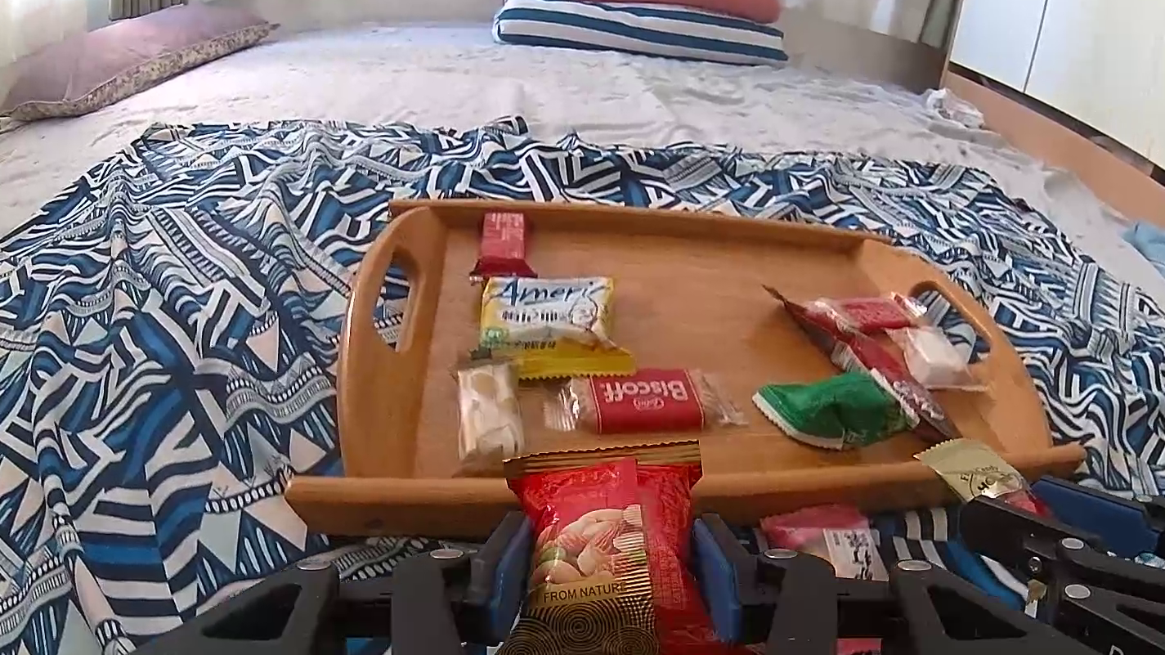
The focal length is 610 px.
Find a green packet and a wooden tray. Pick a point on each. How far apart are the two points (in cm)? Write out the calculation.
Green packet: at (846, 411), depth ≈ 25.8 cm
Wooden tray: at (692, 275), depth ≈ 38.0 cm
Difference in the image plane ≈ 9.7 cm
Depth difference = 38.0 - 25.8 = 12.2 cm
Straight-line distance = sqrt(difference in the image plane^2 + depth difference^2) = sqrt(9.7^2 + 12.2^2) = 15.6 cm
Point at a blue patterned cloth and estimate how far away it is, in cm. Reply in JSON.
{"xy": [155, 330], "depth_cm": 26.5}
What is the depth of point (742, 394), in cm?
29.3
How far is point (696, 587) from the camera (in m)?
0.133
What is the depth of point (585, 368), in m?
0.276
